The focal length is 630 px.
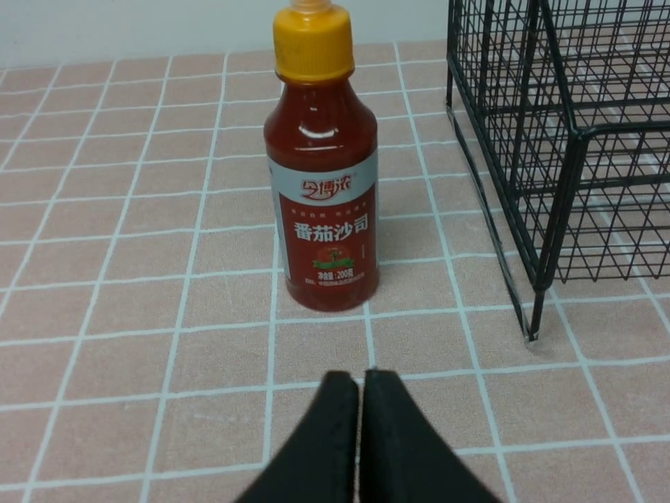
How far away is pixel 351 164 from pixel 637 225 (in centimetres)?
19.5

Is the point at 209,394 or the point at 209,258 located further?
the point at 209,258

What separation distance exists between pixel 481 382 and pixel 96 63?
441mm

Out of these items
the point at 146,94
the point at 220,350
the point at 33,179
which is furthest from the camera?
the point at 146,94

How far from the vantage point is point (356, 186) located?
0.280 m

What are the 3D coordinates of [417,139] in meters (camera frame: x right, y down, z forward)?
(0.059, -0.080, 0.447)

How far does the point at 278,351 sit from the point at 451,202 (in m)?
0.153

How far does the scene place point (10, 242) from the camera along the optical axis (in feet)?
1.244

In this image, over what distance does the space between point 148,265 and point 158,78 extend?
0.761 feet

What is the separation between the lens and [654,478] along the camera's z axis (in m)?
0.250

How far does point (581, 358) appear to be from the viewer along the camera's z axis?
0.297 metres

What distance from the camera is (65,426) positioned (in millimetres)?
281

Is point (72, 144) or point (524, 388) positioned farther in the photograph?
point (72, 144)

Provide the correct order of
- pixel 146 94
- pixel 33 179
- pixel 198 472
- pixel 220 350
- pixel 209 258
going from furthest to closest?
pixel 146 94 → pixel 33 179 → pixel 209 258 → pixel 220 350 → pixel 198 472

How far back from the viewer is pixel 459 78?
41.1 cm

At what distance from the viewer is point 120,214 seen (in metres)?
0.396

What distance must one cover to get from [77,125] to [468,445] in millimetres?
373

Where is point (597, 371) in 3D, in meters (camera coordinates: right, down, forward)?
(0.122, 0.056, 0.291)

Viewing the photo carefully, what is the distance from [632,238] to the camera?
1.166 ft

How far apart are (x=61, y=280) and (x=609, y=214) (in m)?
0.318

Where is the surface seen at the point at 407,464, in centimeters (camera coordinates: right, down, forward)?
(0.9, 2.8, 8.1)

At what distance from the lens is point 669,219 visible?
0.369 metres

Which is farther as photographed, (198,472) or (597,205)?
(597,205)
